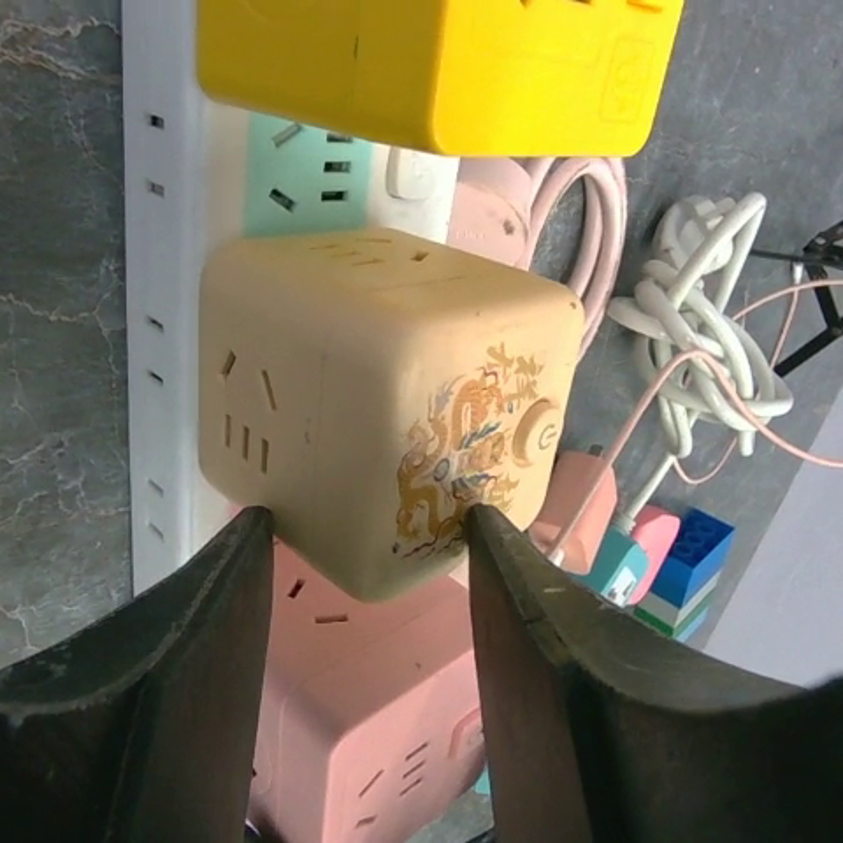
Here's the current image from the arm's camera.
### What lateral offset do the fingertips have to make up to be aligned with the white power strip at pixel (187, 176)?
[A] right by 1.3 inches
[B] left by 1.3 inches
B

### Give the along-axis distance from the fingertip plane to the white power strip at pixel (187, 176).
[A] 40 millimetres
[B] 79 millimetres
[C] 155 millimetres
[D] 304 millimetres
A

